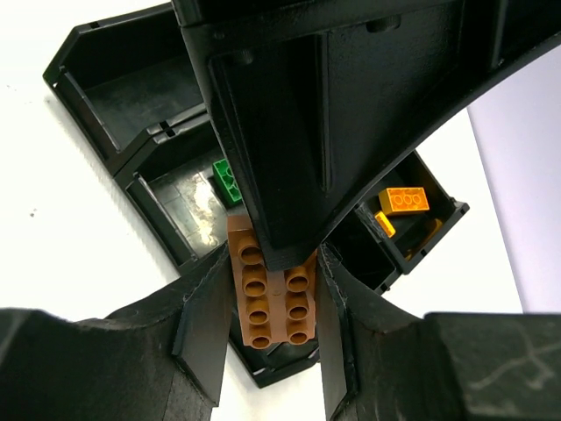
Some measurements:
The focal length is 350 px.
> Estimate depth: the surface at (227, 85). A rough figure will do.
3 inches
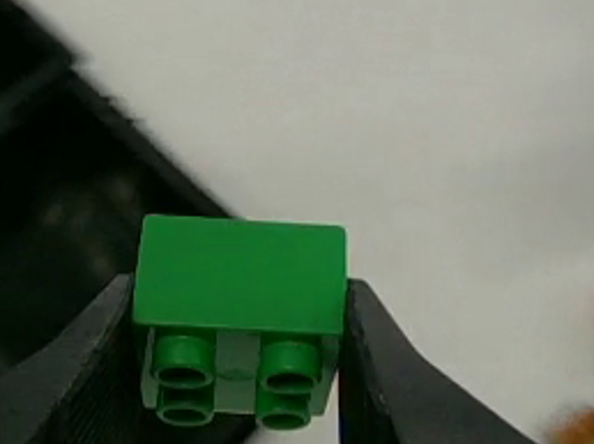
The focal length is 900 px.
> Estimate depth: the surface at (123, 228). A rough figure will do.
18 inches
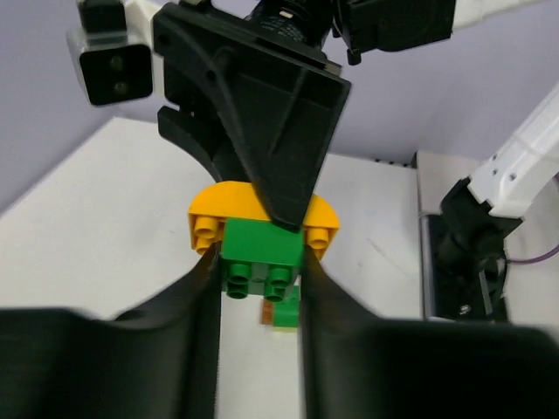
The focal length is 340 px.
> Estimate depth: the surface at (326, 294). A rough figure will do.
4 inches
